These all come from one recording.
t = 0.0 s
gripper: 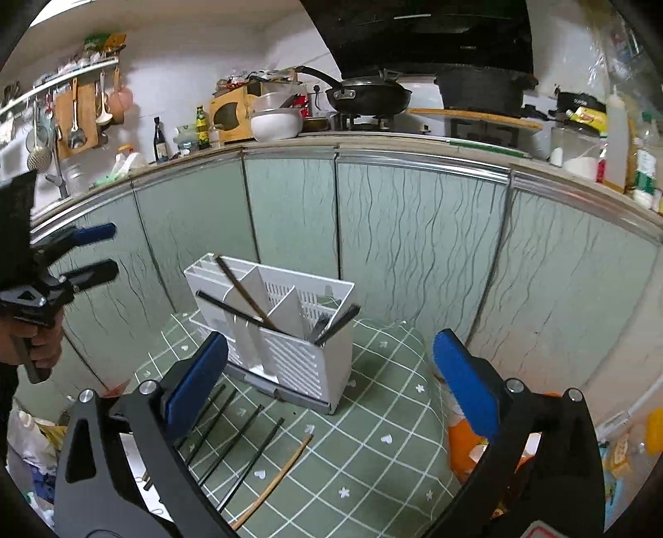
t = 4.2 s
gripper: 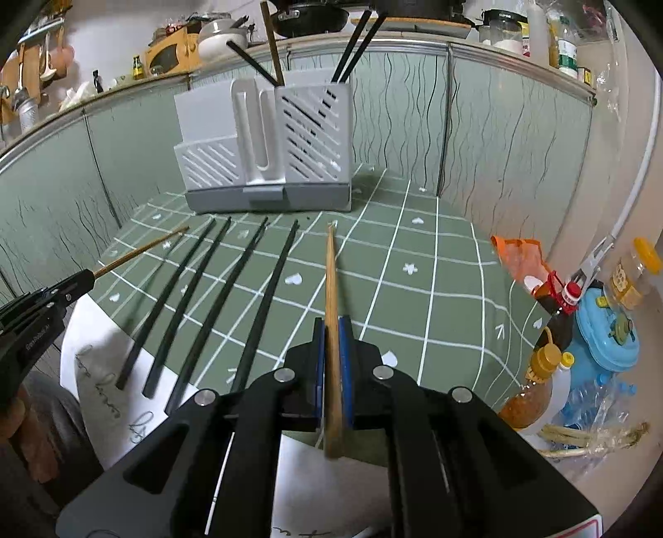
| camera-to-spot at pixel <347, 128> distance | 25.2 cm. |
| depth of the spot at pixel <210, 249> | 26.4 cm. |
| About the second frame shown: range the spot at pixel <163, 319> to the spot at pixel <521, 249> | 76.7 cm. |
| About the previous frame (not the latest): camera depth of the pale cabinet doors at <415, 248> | 62.0 cm. |
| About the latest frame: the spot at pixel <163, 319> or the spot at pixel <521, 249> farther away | The spot at pixel <521, 249>. |
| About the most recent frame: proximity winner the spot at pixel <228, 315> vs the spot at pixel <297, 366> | The spot at pixel <297, 366>. |
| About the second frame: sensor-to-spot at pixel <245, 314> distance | 20.2 cm. |
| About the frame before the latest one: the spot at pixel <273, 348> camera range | 27.8 cm. |
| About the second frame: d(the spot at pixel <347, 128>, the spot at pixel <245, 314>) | 21.7 cm. |
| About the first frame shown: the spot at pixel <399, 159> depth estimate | 54.1 cm. |
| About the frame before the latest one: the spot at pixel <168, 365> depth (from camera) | 38.9 cm. |
